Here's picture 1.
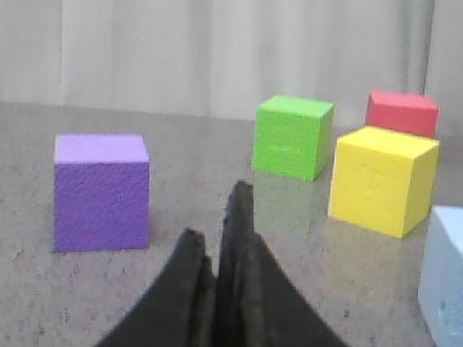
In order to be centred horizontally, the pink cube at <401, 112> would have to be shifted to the left.
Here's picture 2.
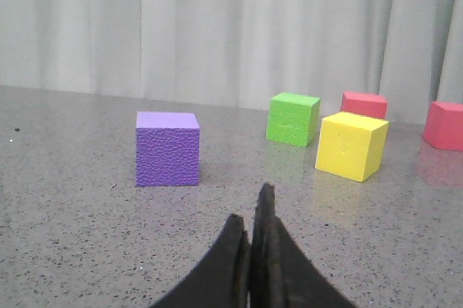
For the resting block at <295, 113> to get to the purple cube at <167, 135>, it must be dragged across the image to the left.
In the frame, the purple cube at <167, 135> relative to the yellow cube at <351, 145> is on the left.
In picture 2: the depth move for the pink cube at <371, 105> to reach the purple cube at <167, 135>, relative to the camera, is closer
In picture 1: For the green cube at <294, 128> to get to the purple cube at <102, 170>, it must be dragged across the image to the left.
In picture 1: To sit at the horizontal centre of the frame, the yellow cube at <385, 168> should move left.
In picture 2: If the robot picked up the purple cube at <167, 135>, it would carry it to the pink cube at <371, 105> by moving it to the right in the frame.
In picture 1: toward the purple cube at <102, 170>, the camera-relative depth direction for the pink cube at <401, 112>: closer
